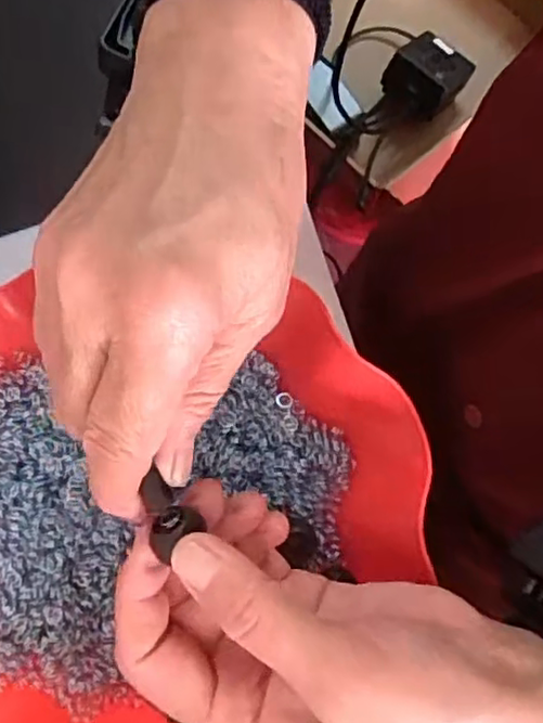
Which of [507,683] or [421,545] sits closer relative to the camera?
[507,683]

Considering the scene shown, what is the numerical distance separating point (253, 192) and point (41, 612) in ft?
0.674

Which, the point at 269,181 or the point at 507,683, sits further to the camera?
the point at 507,683

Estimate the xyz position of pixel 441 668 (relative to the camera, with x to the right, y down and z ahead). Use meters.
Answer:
(0.047, 0.087, 0.201)

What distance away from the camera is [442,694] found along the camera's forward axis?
7.78 inches

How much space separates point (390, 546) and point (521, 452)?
0.103 metres

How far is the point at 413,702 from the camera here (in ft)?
0.638

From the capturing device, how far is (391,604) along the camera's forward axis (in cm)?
23.9

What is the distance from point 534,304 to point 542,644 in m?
0.140

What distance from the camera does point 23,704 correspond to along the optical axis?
27.5 cm

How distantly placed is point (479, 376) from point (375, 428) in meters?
0.097

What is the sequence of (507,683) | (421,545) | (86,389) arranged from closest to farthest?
(86,389) < (507,683) < (421,545)

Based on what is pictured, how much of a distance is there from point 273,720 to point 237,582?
0.150ft

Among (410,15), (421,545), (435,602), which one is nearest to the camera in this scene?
(435,602)

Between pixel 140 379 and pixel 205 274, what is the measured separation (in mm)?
32

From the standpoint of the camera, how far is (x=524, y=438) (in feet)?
1.113

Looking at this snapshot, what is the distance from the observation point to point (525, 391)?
33.3 centimetres

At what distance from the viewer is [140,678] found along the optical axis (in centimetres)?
21.0

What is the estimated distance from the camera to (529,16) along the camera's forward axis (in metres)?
0.819

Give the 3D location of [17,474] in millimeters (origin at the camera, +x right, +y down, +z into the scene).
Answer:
(-109, 48, 285)

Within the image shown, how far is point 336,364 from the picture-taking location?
10.80 inches

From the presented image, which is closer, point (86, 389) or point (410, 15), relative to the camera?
point (86, 389)

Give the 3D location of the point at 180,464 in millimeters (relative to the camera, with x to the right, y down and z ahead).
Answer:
(-28, 31, 203)
